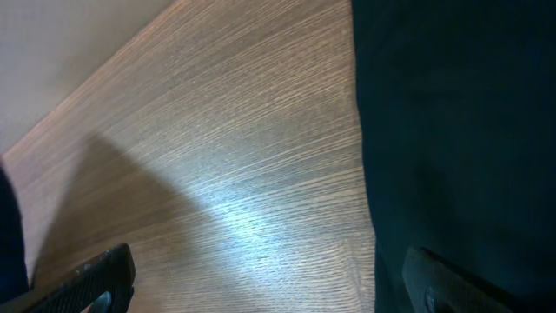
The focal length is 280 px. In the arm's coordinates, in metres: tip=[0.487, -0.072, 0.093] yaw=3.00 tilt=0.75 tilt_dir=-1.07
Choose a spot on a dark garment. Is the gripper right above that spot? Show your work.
Dark garment: pixel (456, 63)
Spot straight below the gripper: (352, 230)
Error right in the image ≈ 0.064 m
Error up in the image ≈ 0.096 m
Image right, in the arm's axes = (cos(yaw), sin(yaw)) = (cos(3.00), sin(3.00)) = (-0.990, 0.141)
Image up, in the arm's axes = (-sin(yaw), cos(yaw)) = (-0.141, -0.990)
Move = error right * image right + error up * image up = 0.064 * (-0.990, 0.141) + 0.096 * (-0.141, -0.990) = (-0.077, -0.086) m
Goal = tip + move = (0.487, -0.072) + (-0.077, -0.086) = (0.410, -0.158) m
Distance to move = sqrt((-0.077)^2 + (-0.086)^2) = 0.115 m
Lined up (within 0.02 m)? 0.115 >= 0.02, so no
